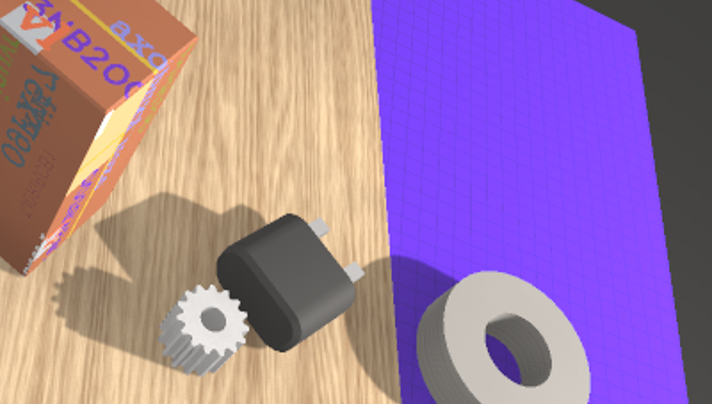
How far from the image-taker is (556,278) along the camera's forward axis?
1.469ft

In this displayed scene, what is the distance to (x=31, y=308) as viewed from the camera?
0.303 m

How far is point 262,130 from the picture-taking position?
402 mm

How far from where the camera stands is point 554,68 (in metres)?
0.540

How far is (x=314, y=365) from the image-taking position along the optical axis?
350 millimetres

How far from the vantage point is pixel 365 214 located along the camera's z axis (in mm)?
406

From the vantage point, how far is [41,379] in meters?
0.291

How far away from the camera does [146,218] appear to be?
0.347 meters

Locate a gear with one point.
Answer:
(194, 339)

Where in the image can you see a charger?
[287,280]
